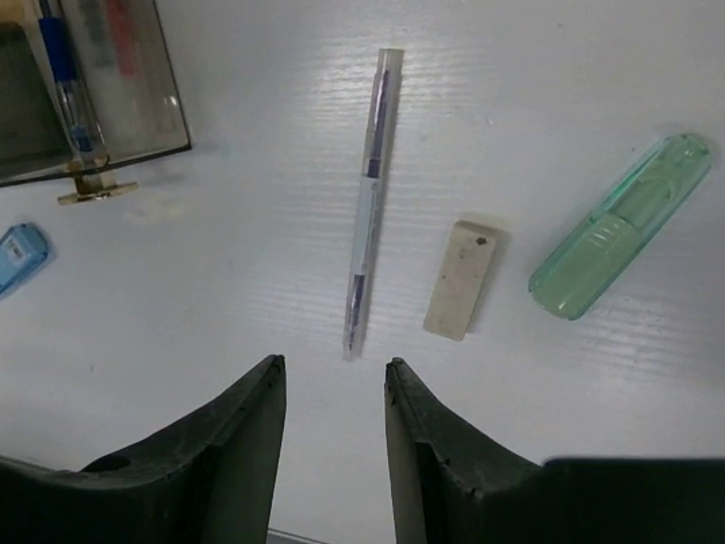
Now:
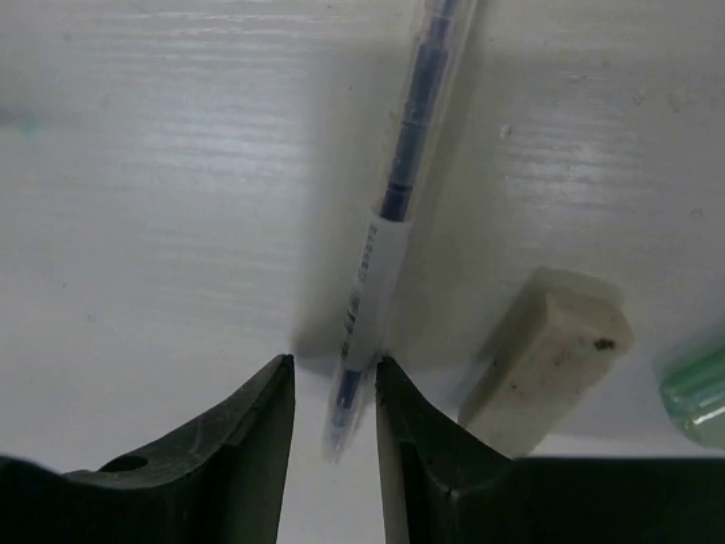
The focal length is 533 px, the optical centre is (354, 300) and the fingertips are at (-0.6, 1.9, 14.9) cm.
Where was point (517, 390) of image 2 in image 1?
[445, 279]
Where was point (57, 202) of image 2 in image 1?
[230, 192]
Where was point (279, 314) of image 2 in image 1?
[330, 251]
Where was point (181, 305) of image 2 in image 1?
[281, 250]
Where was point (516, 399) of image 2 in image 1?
[446, 287]
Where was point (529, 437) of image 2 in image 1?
[460, 317]
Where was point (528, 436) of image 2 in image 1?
[459, 315]
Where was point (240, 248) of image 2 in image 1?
[317, 211]
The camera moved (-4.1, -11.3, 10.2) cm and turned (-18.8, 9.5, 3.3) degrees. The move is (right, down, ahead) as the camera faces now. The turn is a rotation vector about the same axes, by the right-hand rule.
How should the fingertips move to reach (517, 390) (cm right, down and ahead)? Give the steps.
In image 1: (445, 279)
Lens distortion: small
Without the rotation = (445, 279) rotated by (18.8, -9.5, -3.3) degrees = (352, 93)
Disparity in y = 93 − 390 = -297 px
Pixels from centre = 93 − 300 = -207 px
Depth = (focal length × move down − pixels from centre × move ahead) ÷ disparity = (533 × (-11.3) − (-207) × 10.2) ÷ (-297) = (-6022.9 − (-2111.4)) ÷ (-297) = -3911.5 ÷ (-297) = 13.2 cm
Right of the camera = (x − centre x) × depth ÷ focal length = (517 − 354) × 13.2 ÷ 533 = 4.0 cm
Down from the camera = (y − centre y) × depth ÷ focal length = (390 − 300) × 13.2 ÷ 533 = 2.2 cm
From the fingertips = (right, down, depth) − fingertips = (4.0, 2.2, 13.2) − (-0.6, 1.9, 14.9) = (4.6, 0.3, -1.7) cm
Between the fingers? maybe
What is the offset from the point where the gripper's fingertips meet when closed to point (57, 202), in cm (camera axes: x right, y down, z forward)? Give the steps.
In image 1: (230, 192)
Lens distortion: small
Without the rotation = (230, 192) rotated by (18.8, -9.5, -3.3) degrees = (94, -13)
Disparity in y = -13 − 202 = -215 px
Pixels from centre = -13 − 300 = -313 px
Depth = (focal length × move down − pixels from centre × move ahead) ÷ disparity = (533 × (-11.3) − (-313) × 10.2) ÷ (-215) = (-6022.9 − (-3192.6)) ÷ (-215) = -2830.3 ÷ (-215) = 13.2 cm
Right of the camera = (x − centre x) × depth ÷ focal length = (57 − 354) × 13.2 ÷ 533 = -7.4 cm
Down from the camera = (y − centre y) × depth ÷ focal length = (202 − 300) × 13.2 ÷ 533 = -2.4 cm
From the fingertips = (right, down, depth) − fingertips = (-7.4, -2.4, 13.2) − (-0.6, 1.9, 14.9) = (-6.8, -4.3, -1.7) cm
Between the fingers? no
